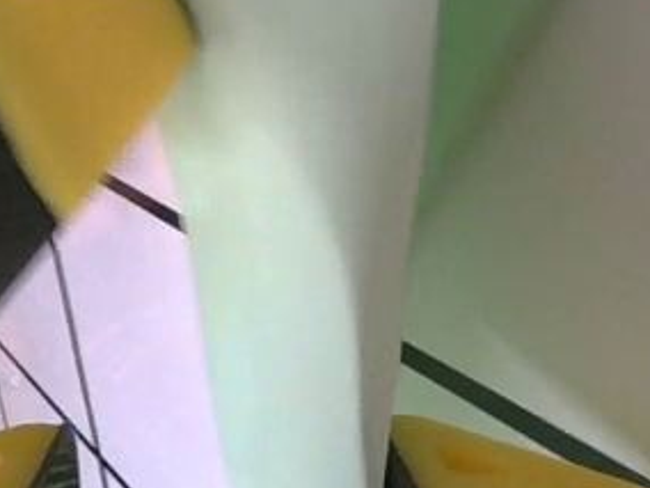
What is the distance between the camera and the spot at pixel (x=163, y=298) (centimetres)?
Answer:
18.8 centimetres.
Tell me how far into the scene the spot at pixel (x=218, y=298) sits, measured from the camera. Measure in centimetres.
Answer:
16.4 centimetres.
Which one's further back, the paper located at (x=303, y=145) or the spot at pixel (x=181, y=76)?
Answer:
The spot at pixel (x=181, y=76).
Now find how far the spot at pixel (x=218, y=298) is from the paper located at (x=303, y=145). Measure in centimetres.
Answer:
4.9 centimetres.
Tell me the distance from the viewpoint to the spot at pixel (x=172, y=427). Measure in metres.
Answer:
0.209 metres.
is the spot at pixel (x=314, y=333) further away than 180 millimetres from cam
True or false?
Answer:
False.
